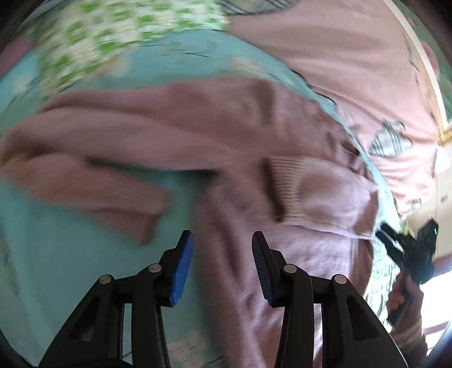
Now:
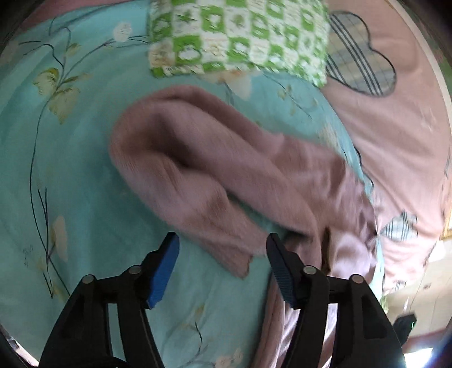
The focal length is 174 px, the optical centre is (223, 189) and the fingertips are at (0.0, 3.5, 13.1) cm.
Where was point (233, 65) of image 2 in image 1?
[108, 55]
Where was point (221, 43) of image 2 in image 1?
[88, 45]
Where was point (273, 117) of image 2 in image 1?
[159, 75]
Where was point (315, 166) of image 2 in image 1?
[223, 98]
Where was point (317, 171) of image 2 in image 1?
[228, 102]
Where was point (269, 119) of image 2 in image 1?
[154, 79]
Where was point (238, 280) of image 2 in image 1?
[138, 243]
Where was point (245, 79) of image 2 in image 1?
[121, 60]
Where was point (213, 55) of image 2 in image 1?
[85, 58]
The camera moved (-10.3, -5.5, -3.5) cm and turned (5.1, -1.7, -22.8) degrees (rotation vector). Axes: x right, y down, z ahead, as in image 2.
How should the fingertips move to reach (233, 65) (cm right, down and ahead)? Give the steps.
Match in image 1: (108, 55)
Lens distortion: too large to triangulate
Estimated depth ≈ 23.7 cm
Right of the camera ≈ 1.7 cm
Down from the camera ≈ -20.8 cm
Offset = (right, down, depth) - fingertips = (1.7, -20.8, 23.7) - (0.0, 3.5, 13.1) = (1.7, -24.3, 10.6) cm
Would closing now pinch that exact spot? no
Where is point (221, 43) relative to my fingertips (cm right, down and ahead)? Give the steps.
Match in image 1: (88, 45)
Lens distortion: too large to triangulate
Estimated depth ≈ 19.7 cm
Right of the camera ≈ -0.2 cm
Down from the camera ≈ -22.5 cm
Offset = (right, down, depth) - fingertips = (-0.2, -22.5, 19.7) - (0.0, 3.5, 13.1) = (-0.2, -26.0, 6.6) cm
Would closing now pinch that exact spot? no
